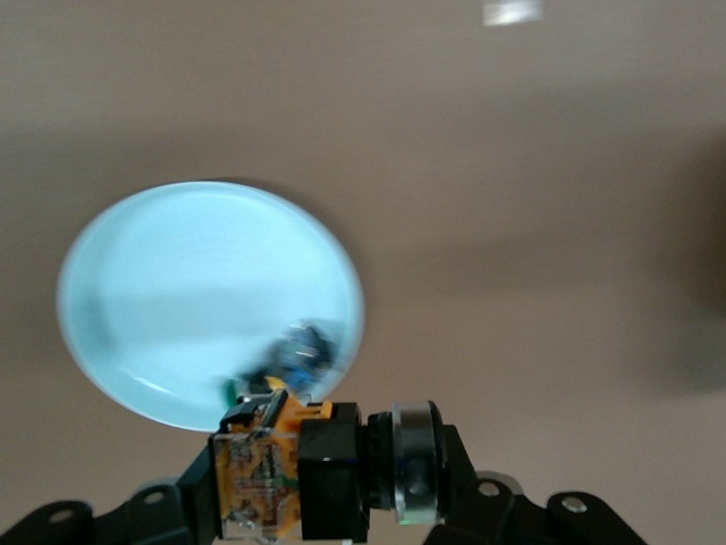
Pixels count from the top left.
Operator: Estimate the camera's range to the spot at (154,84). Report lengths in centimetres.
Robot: The depth is 24.8 cm.
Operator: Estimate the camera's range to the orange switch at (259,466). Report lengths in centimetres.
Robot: The depth is 12.2 cm.
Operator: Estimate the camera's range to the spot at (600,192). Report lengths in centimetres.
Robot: The depth is 32.0 cm.
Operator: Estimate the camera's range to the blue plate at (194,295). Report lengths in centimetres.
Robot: The depth is 29.9 cm.
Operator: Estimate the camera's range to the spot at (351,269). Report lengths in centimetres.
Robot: The depth is 31.2 cm.
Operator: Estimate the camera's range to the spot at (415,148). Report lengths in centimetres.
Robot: The depth is 28.6 cm.
